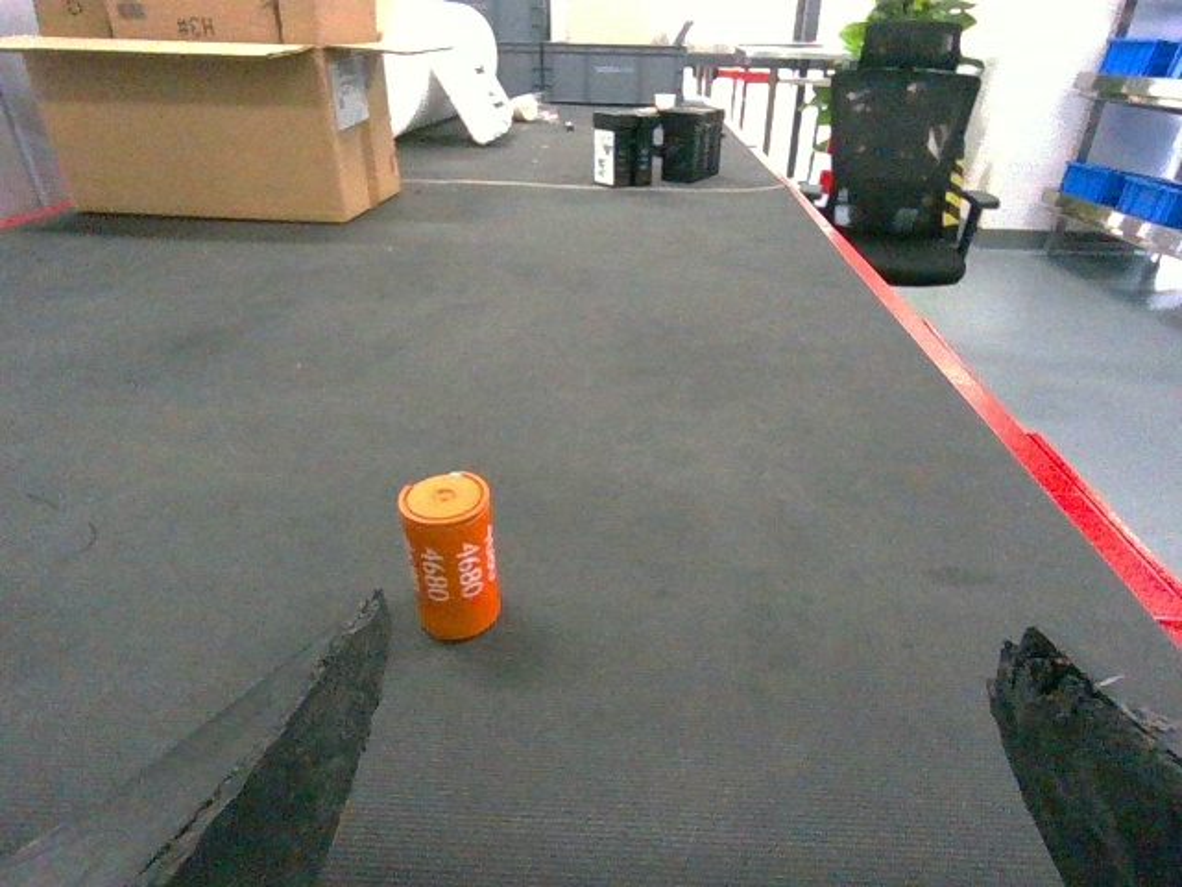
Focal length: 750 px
Operator: How wide does the hand have to open to take the orange cap (metres)? Digits only.
Robot: 0.041
Operator: Figure out the length of the orange cap. I need it in metres. Digits only.
Robot: 0.089
